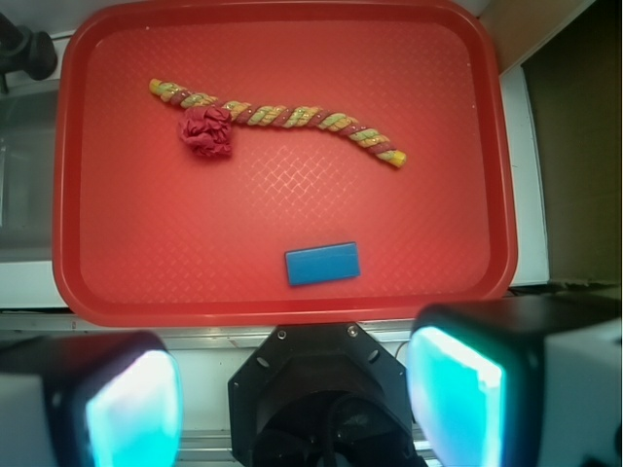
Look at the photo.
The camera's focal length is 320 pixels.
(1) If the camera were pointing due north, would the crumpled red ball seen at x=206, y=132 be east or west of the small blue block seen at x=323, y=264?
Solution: west
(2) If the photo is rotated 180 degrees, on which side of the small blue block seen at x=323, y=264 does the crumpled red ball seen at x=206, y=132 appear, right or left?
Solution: right
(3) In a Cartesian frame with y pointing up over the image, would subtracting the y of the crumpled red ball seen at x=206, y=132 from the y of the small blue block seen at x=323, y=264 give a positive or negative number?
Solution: negative
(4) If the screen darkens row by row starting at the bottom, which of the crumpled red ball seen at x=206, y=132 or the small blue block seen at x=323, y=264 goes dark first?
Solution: the small blue block
